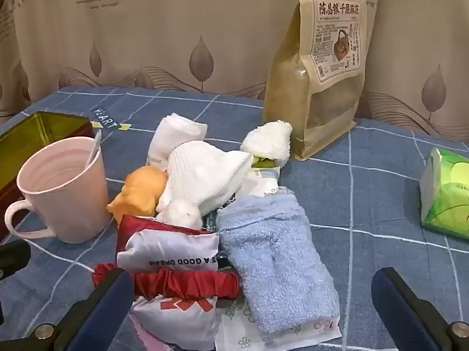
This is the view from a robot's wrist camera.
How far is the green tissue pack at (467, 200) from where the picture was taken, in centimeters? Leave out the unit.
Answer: 24.1
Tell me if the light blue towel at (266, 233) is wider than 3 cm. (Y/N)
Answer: Y.
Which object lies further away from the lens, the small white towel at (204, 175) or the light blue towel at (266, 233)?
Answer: small white towel
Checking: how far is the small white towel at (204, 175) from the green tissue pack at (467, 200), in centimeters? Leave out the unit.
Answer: 27.4
